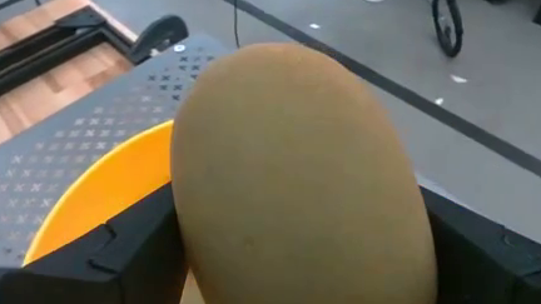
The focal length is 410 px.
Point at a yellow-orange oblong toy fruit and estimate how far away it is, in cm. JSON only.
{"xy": [302, 208], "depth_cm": 6.7}
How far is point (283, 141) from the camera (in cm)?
7.1
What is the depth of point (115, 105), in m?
0.31
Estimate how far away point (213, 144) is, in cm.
7.6
